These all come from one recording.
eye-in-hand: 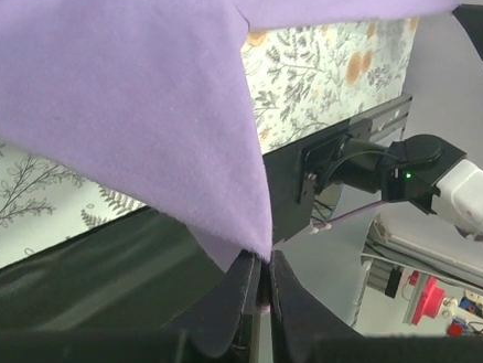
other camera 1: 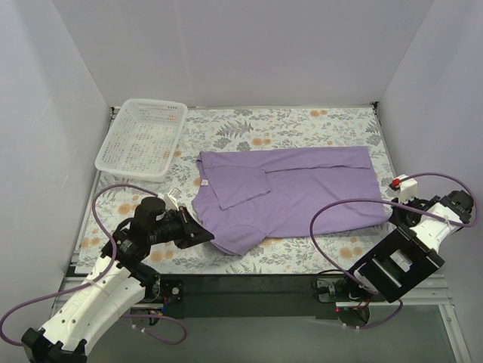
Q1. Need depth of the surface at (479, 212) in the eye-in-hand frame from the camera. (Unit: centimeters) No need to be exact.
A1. 45 centimeters.

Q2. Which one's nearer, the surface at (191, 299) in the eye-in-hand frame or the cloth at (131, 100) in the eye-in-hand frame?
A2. The cloth at (131, 100) in the eye-in-hand frame.

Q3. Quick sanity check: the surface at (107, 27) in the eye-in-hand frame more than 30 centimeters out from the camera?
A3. Nope.

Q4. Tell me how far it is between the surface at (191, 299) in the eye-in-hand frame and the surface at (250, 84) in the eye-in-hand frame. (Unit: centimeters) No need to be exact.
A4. 20 centimeters.

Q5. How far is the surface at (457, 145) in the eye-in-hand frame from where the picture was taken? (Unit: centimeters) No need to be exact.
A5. 75 centimeters.

